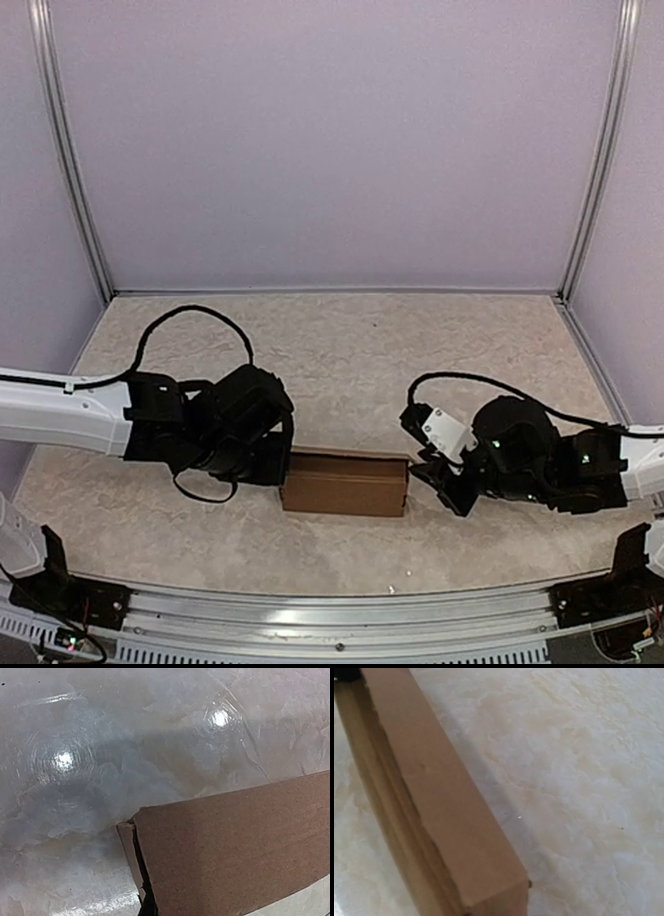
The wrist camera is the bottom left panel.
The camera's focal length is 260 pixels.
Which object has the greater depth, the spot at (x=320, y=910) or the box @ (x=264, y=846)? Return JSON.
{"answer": "spot at (x=320, y=910)"}
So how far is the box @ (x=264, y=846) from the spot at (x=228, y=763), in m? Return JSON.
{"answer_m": 0.132}
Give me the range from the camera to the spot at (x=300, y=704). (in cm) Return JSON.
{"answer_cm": 23.4}
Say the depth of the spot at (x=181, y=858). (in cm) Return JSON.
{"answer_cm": 8.4}
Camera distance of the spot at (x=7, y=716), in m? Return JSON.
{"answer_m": 0.164}
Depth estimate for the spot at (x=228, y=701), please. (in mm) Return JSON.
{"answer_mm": 211}
